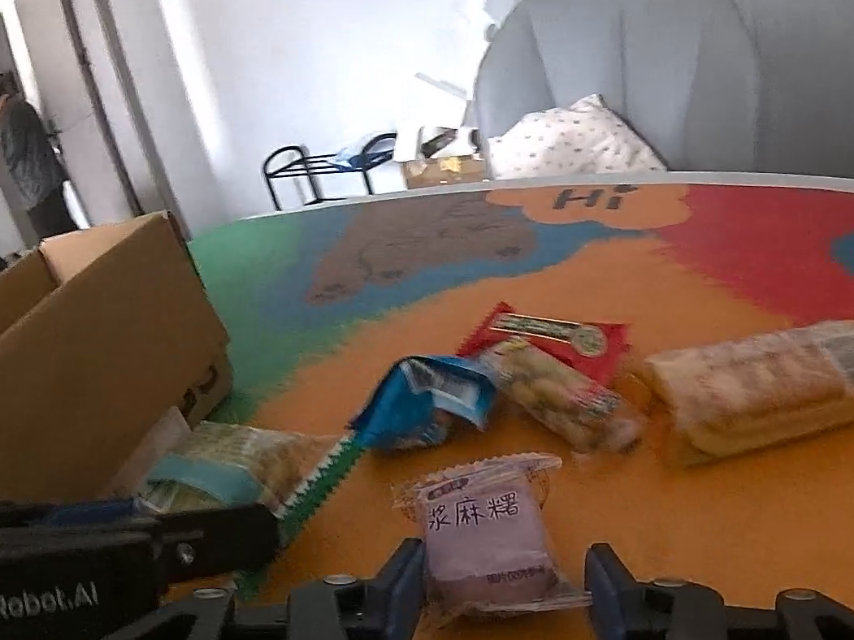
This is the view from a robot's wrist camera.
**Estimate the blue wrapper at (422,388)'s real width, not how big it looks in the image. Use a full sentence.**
Side to side, the width of the blue wrapper at (422,388) is about 0.033 m.

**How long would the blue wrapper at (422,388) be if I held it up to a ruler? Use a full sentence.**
The longest visible dimension of the blue wrapper at (422,388) is 0.047 m.

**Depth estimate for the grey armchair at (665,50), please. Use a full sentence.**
Looking through the camera, the grey armchair at (665,50) is about 0.833 m away.

